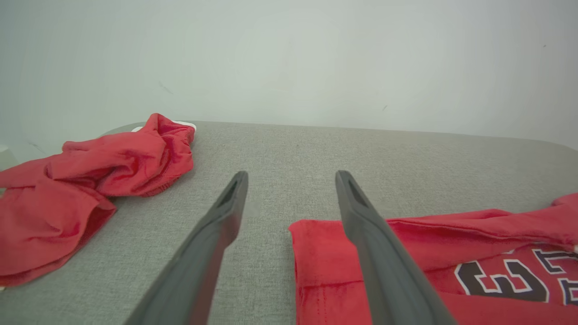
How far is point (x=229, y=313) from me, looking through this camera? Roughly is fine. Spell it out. Fifteen centimetres
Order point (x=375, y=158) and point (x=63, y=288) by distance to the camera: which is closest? Point (x=63, y=288)
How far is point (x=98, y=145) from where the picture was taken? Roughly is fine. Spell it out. Twenty-four centimetres
